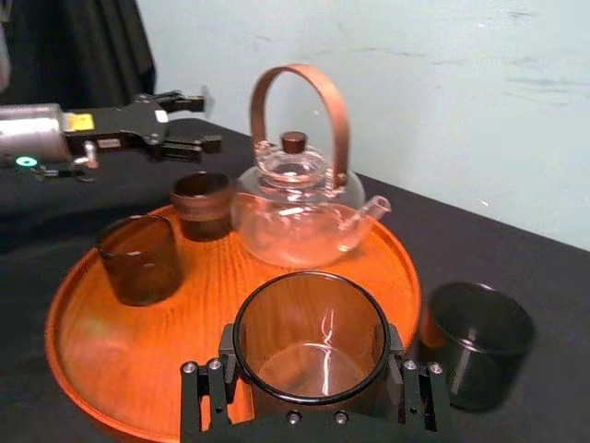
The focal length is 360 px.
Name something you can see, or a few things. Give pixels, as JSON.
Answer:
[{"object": "glass", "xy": [311, 342]}]

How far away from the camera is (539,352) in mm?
276

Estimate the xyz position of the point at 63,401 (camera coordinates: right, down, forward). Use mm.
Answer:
(-166, 123, 255)

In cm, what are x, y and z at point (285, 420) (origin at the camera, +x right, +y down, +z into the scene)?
(-0.4, 6.5, 12.2)

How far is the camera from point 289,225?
0.34 meters

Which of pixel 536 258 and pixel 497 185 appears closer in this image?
pixel 536 258

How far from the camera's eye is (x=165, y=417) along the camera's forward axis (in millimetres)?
238

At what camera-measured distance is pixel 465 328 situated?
11.02 inches

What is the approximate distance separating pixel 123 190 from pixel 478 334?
0.51 metres

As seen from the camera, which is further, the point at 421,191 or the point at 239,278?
the point at 421,191

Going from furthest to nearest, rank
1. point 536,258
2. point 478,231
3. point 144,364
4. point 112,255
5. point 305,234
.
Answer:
point 478,231
point 536,258
point 305,234
point 112,255
point 144,364

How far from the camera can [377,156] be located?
54.8 cm

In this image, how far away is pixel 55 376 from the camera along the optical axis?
250mm

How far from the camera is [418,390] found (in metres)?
0.15

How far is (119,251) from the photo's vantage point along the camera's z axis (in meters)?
0.34

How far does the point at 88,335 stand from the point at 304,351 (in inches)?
7.97

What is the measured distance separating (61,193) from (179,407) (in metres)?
0.45

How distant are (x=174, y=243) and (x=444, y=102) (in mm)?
356
